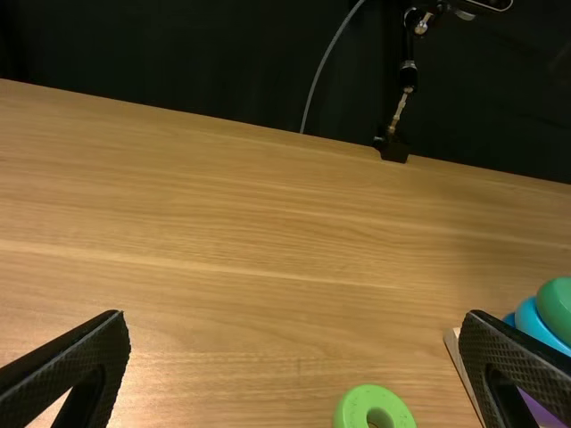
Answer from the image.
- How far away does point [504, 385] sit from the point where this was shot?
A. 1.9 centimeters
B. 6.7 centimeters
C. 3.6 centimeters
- B
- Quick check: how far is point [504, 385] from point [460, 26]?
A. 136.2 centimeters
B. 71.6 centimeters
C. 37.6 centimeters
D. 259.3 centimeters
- B
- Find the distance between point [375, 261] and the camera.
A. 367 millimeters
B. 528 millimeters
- A
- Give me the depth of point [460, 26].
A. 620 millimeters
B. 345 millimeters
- A
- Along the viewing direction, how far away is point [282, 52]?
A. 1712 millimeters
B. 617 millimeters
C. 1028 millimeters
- B
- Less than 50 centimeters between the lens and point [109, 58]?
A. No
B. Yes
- A
